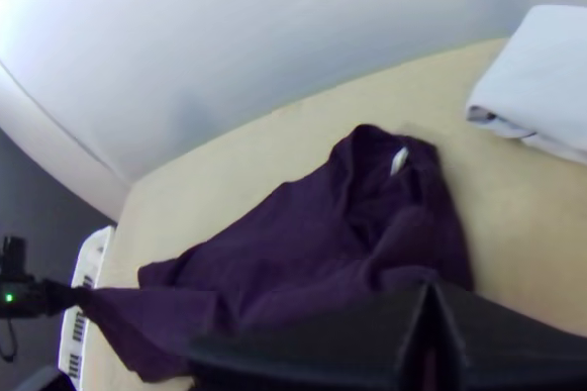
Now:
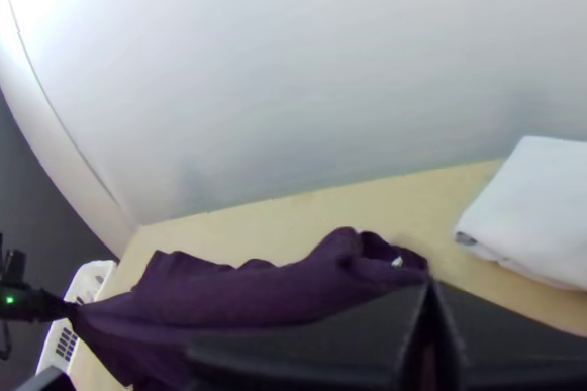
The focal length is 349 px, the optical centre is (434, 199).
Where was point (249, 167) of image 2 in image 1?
[235, 93]
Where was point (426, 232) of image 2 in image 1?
[434, 118]
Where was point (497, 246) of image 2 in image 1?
[520, 118]
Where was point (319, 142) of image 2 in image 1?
[306, 51]
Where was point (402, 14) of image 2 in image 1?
out of view
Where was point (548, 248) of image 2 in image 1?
[581, 116]
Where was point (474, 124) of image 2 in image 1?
[473, 8]
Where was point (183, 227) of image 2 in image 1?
[175, 171]
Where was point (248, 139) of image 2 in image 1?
[229, 64]
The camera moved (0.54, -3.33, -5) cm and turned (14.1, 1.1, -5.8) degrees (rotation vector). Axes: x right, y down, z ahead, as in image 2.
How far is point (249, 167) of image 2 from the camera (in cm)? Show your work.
Match in image 1: (235, 93)
Lens distortion: too large to triangulate
Estimated depth ≈ 66.6 cm
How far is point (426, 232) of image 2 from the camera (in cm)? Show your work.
Match in image 1: (434, 118)
Lens distortion: small
Without the rotation = (434, 118) rotated by (-14.1, -1.1, 5.8) degrees = (431, 205)
Disparity in y = 205 - 232 = -27 px
Pixels from centre = 205 - 199 = 6 px
Depth = (focal length * move down - pixels from centre * move ahead) / disparity = (349 * (-3.33) - 6 * (-5)) / (-27) = (-1162.17 - (-30)) / (-27) = -1132.17 / (-27) = 41.9 cm
